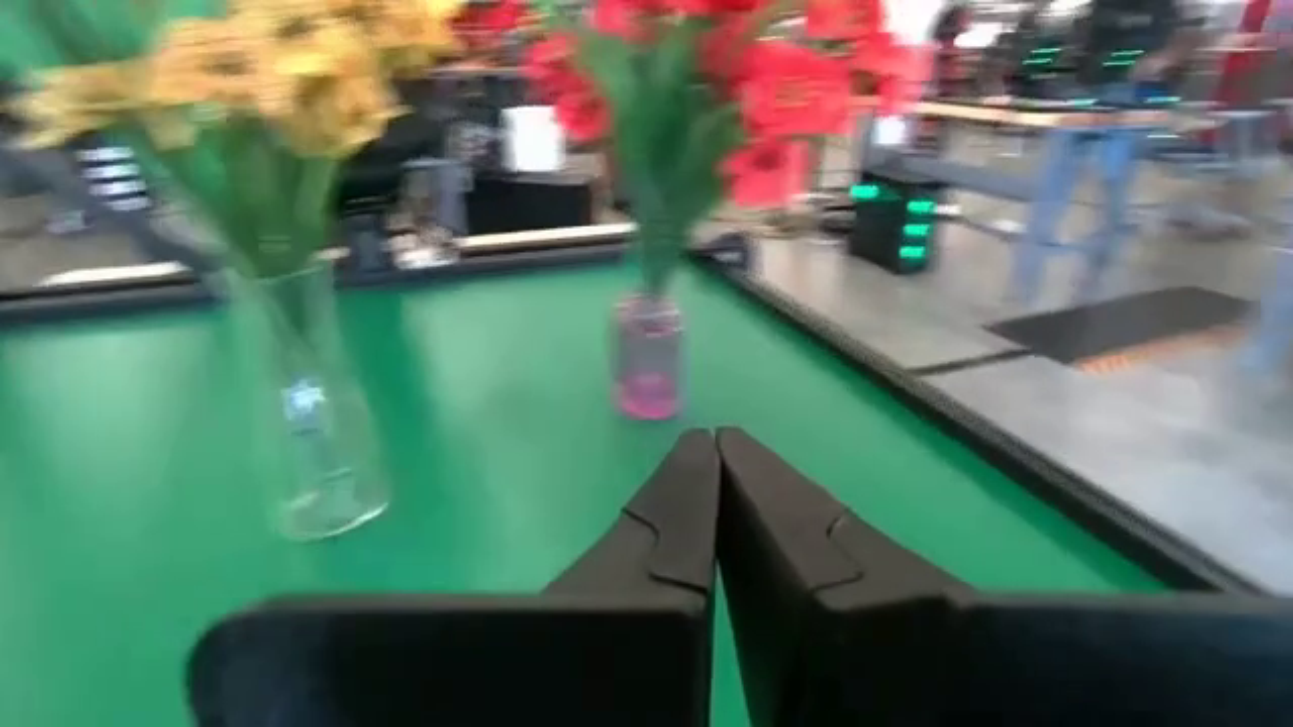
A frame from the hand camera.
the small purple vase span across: 42 millimeters
